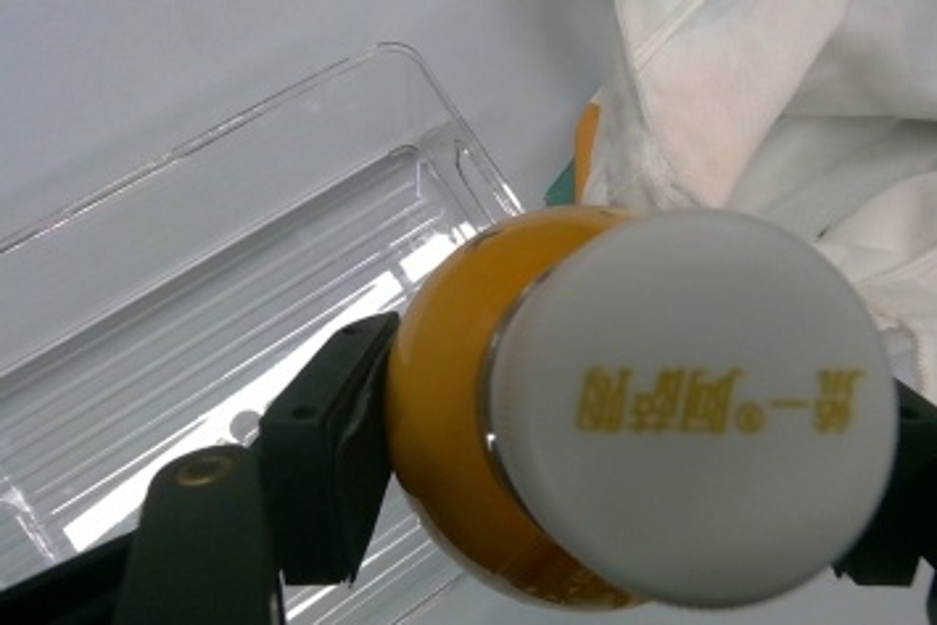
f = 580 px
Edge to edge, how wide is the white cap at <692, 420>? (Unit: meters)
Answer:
about 0.035 m
